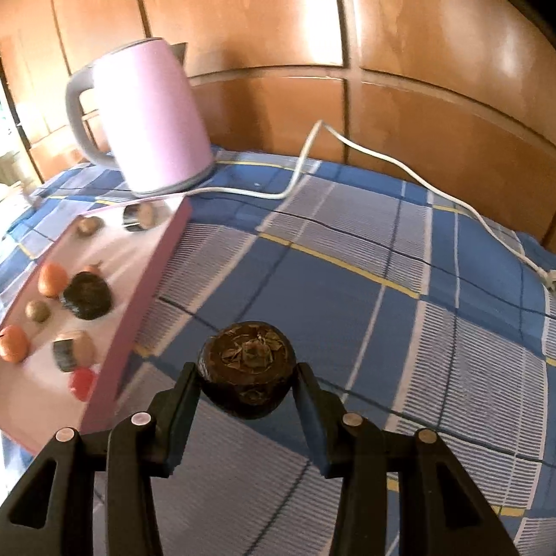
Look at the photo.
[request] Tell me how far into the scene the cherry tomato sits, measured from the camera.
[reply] From the lens, the cherry tomato is about 15.6 centimetres away.
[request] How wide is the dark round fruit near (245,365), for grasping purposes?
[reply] The real width of the dark round fruit near (245,365) is roughly 4.0 centimetres.
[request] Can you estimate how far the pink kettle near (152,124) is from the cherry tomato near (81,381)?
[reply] The cherry tomato near (81,381) and the pink kettle near (152,124) are 30.9 centimetres apart.
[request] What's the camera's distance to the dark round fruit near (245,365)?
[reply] The camera is separated from the dark round fruit near (245,365) by 10.5 centimetres.
